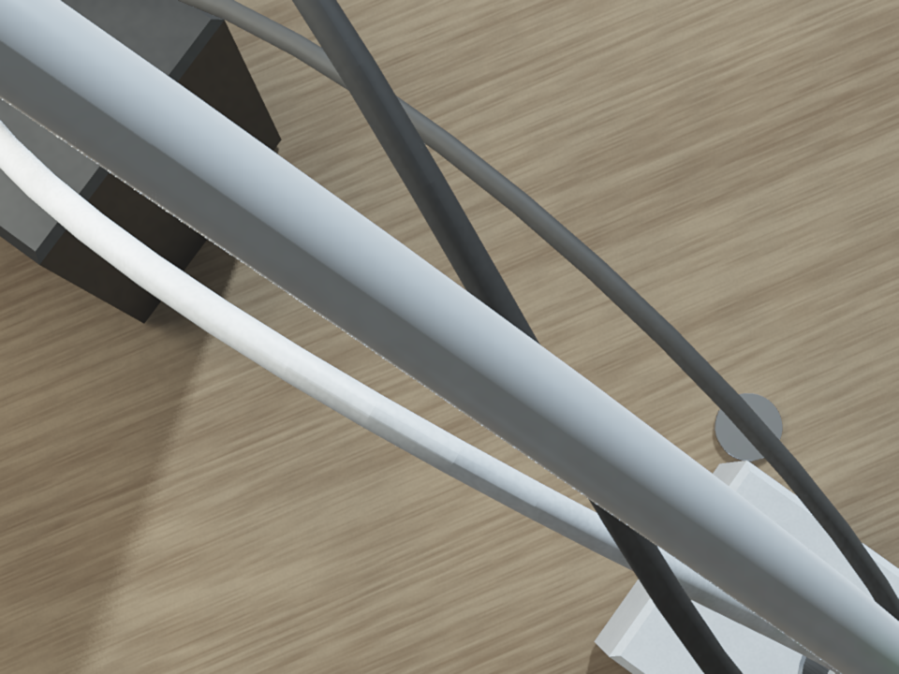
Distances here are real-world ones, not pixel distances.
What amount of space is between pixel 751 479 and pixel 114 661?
0.193 m

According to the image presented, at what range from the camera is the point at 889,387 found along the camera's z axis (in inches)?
19.10

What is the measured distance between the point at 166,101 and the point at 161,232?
0.288 m

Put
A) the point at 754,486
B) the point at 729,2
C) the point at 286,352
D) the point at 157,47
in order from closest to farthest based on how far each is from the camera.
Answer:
1. the point at 286,352
2. the point at 157,47
3. the point at 754,486
4. the point at 729,2

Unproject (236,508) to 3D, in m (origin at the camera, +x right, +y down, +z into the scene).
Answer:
(-0.063, 0.051, 0.482)

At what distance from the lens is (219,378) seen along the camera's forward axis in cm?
48.6

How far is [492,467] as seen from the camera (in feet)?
0.744

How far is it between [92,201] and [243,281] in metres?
0.124

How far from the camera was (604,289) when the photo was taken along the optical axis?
0.268 metres

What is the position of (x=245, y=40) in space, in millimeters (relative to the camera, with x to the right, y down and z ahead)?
(-62, -91, 496)

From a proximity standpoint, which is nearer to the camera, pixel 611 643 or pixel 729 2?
pixel 611 643

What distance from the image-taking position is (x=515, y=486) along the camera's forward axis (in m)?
0.228

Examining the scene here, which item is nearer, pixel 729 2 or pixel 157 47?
pixel 157 47

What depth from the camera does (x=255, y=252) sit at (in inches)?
6.23

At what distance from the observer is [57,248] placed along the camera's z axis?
1.199ft

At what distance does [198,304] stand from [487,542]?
263 mm

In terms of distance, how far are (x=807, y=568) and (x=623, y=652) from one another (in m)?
0.233

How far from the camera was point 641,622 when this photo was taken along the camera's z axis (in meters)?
0.431

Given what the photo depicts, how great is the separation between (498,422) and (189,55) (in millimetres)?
215

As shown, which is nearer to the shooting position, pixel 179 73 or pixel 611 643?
pixel 179 73

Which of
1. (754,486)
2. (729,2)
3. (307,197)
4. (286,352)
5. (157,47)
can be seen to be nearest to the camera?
(307,197)

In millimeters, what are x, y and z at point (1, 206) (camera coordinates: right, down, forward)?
(-100, -29, 361)

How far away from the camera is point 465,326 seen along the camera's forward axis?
16.7 cm
